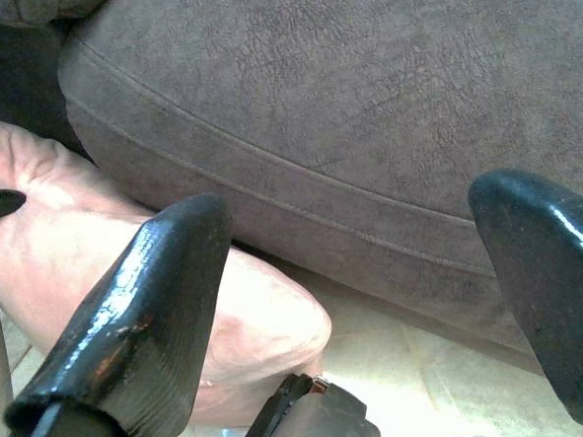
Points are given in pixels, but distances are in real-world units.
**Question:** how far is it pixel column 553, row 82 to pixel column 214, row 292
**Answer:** about 21.2 centimetres

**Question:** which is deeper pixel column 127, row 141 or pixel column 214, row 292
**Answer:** pixel column 127, row 141

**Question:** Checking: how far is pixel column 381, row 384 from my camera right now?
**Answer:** about 55.1 centimetres

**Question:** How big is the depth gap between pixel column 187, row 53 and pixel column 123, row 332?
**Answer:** about 18.9 centimetres

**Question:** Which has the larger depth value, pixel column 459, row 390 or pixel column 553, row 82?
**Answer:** pixel column 459, row 390

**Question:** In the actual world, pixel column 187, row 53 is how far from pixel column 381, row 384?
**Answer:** about 48.7 centimetres

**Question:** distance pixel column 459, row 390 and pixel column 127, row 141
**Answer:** about 51.7 centimetres

